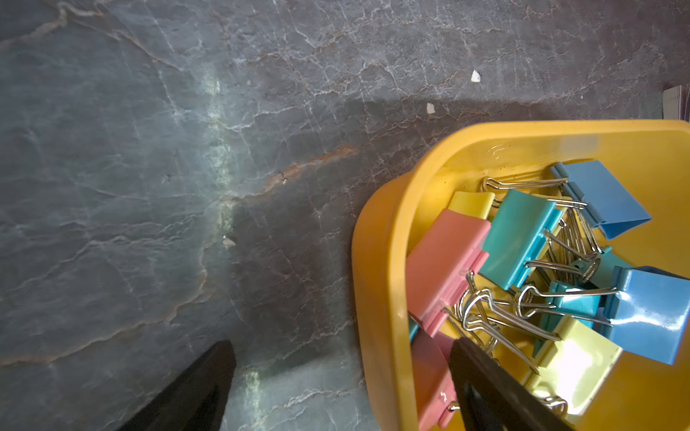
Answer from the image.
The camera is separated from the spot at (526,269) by 15.2 centimetres.
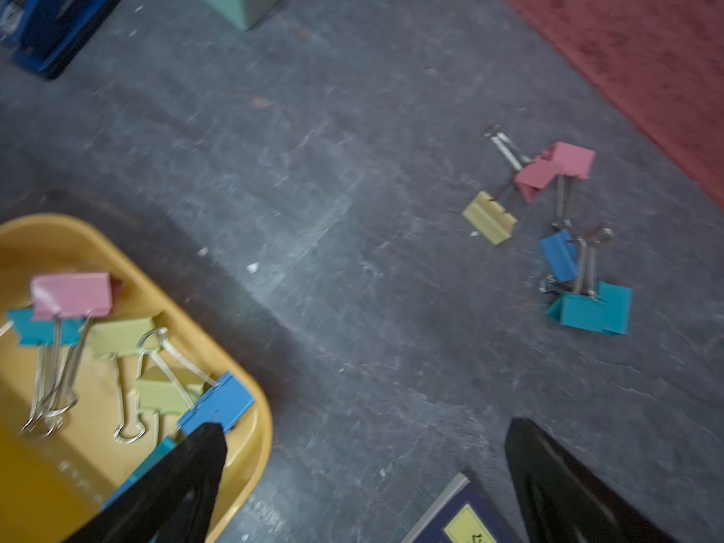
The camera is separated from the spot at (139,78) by 31.0 centimetres.
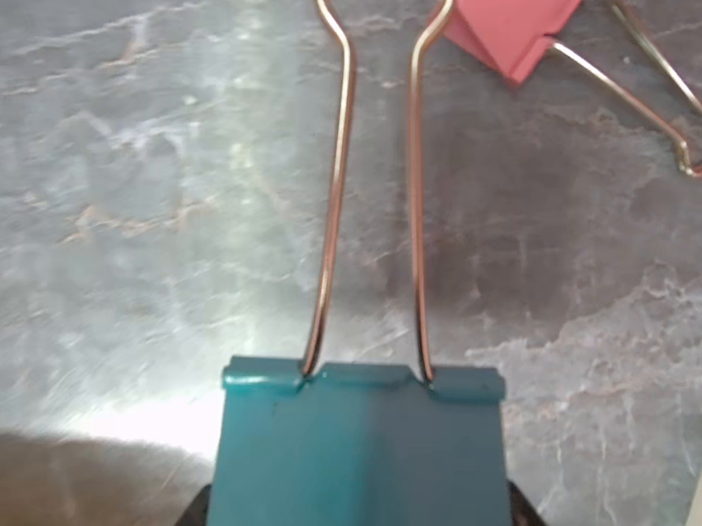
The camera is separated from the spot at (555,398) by 16.0 centimetres.
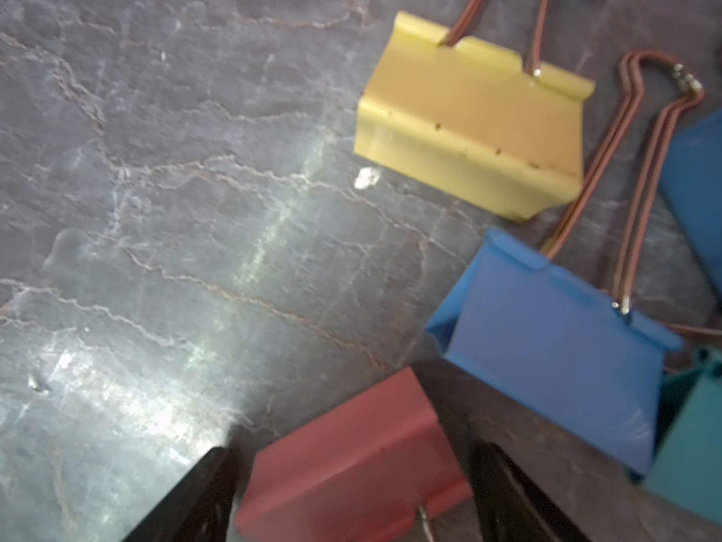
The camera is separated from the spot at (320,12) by 9.5 centimetres.
